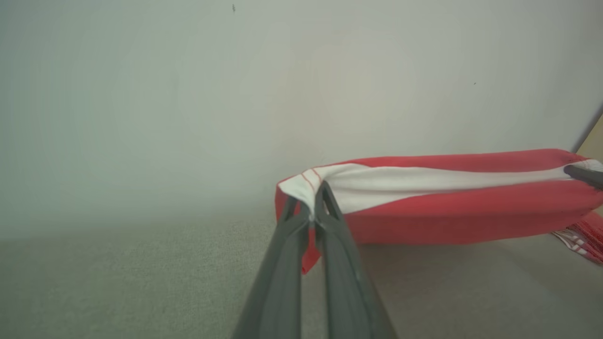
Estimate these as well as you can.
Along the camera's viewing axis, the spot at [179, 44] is 32 cm out.
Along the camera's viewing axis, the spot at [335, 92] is 43 cm out.
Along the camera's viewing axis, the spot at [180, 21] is 30 cm out.
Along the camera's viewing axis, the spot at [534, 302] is 25 cm out.
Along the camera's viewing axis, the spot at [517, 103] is 57 cm out.
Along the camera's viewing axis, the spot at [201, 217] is 45 cm out.
